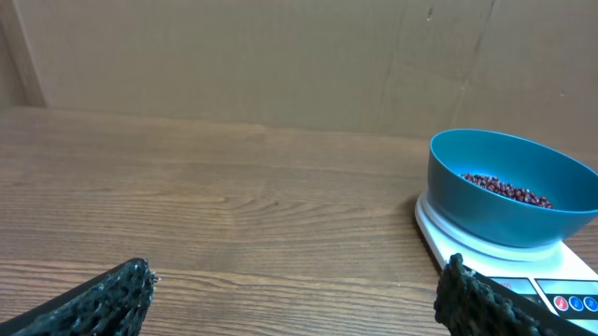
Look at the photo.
How far must you still advance to be level with the blue bowl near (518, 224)?
Answer:
Around 15.0 centimeters to go.
Is the blue bowl to the gripper's left or to its right?
Answer:
Should be right.
my fingertips and the white scale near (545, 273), less than 20 centimeters apart?
Answer:
Nope
